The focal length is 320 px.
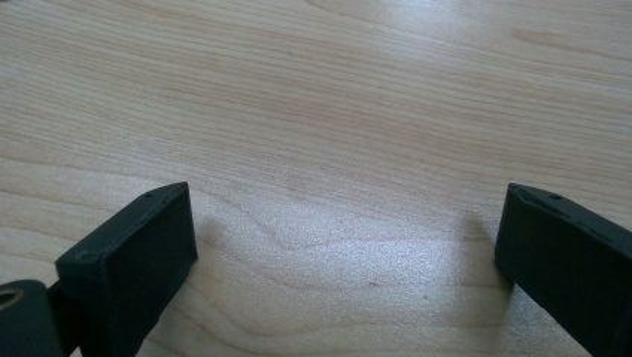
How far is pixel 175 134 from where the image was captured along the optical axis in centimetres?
11.5

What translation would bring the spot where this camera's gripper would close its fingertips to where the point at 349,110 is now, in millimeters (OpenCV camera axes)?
(4, -33, 6)

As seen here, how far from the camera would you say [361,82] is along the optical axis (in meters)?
0.124

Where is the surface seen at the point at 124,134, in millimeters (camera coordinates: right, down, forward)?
(-68, -16, 115)

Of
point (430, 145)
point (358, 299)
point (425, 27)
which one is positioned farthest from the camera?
point (425, 27)

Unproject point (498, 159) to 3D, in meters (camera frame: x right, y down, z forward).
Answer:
(0.063, -0.007, 0.111)

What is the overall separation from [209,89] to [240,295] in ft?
0.250

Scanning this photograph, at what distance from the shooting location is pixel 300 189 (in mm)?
106

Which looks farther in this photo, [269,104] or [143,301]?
[269,104]

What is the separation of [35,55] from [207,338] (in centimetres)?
13.3

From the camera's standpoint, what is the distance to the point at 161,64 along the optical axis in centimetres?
12.8

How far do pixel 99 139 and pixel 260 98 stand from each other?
59mm

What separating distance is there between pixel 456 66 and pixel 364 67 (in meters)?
0.037

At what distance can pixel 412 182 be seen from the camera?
0.107 m

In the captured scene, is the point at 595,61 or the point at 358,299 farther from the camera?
the point at 595,61

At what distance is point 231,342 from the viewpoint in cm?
8.7

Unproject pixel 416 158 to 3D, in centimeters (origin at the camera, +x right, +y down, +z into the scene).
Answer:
(3.5, -0.7, 11.1)

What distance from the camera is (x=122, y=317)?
0.200 ft

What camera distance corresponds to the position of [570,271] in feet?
0.215

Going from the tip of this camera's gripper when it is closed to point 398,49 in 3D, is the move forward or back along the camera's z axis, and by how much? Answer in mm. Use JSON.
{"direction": "forward", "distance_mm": 19}

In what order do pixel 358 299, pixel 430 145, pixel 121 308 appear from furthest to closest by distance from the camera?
pixel 430 145 > pixel 358 299 > pixel 121 308

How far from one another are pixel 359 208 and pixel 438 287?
0.032m

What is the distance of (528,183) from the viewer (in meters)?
0.107

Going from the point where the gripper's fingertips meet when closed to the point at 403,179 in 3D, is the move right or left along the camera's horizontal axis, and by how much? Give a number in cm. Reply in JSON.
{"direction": "right", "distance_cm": 2.0}

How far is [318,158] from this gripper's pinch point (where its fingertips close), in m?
0.017

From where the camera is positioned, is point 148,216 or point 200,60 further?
point 200,60
